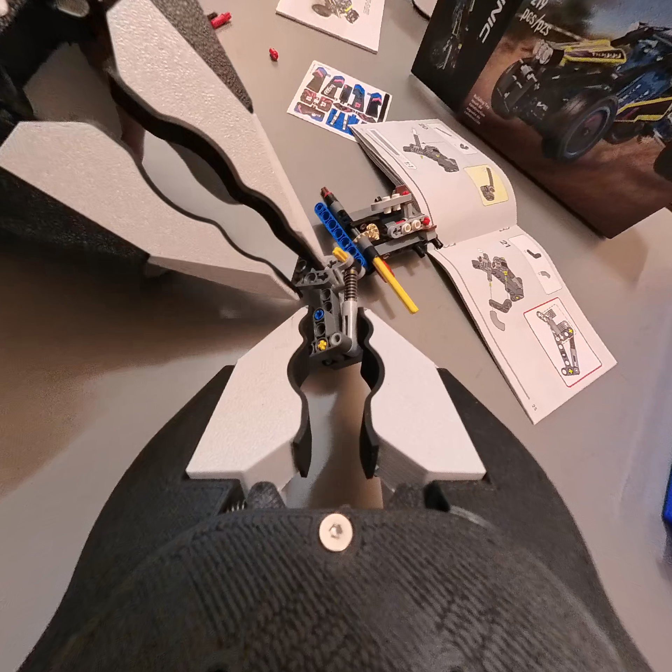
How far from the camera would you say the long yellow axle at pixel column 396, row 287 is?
The depth is 15 cm.
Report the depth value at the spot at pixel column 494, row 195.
The depth is 23 cm.
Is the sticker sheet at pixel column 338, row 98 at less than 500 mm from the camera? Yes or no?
yes
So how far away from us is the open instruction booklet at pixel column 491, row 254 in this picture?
The depth is 22 cm.
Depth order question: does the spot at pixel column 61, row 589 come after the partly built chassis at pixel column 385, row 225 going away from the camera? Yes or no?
no
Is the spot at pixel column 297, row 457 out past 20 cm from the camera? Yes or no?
no
